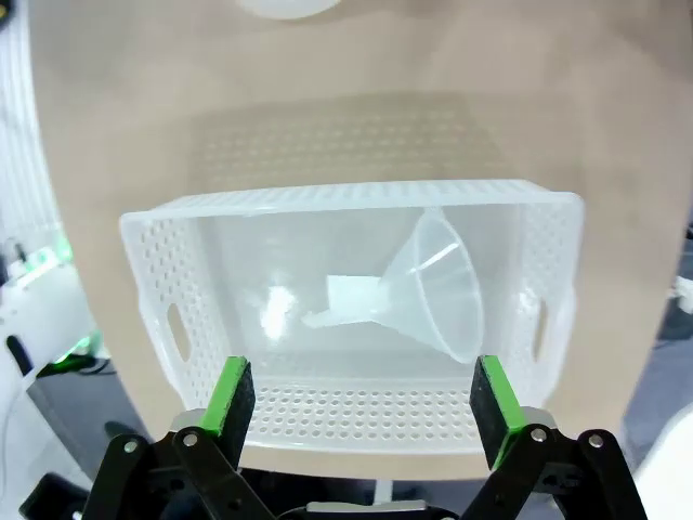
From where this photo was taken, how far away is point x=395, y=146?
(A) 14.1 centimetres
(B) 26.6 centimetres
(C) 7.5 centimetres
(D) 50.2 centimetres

B

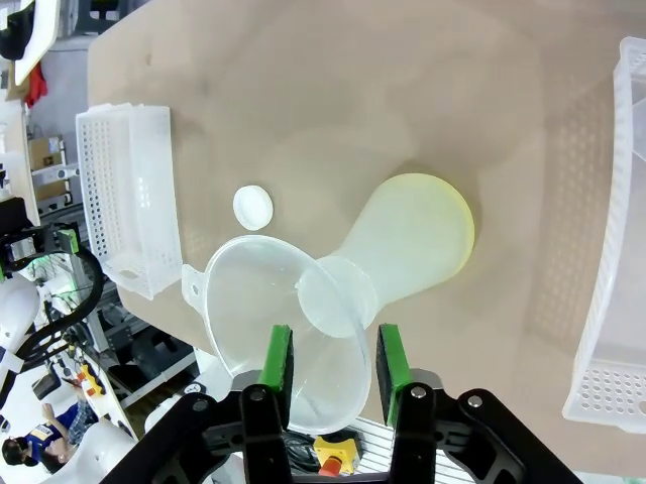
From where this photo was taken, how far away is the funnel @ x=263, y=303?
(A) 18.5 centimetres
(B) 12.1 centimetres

A

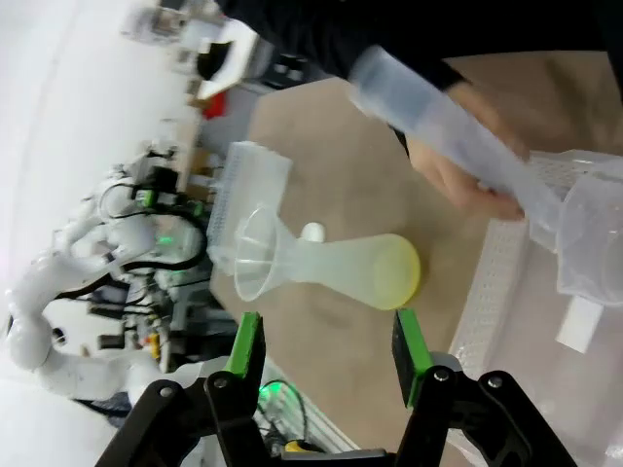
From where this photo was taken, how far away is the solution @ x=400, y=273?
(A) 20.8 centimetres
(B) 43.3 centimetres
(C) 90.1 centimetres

B

